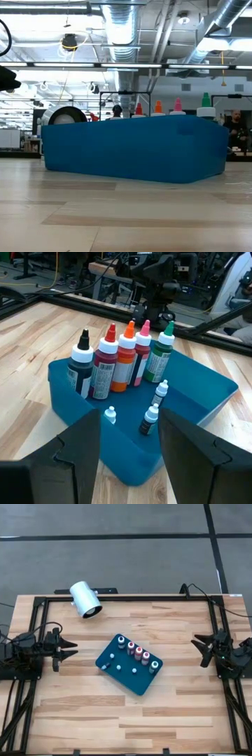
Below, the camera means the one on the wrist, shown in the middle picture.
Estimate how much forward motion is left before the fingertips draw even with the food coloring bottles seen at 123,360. 25.3 centimetres.
